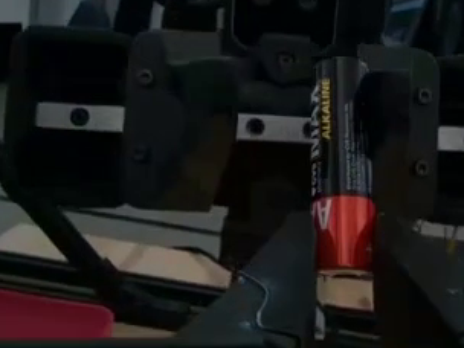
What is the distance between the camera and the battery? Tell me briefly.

10 centimetres from the camera.

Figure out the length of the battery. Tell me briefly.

I'd guess 5 centimetres.

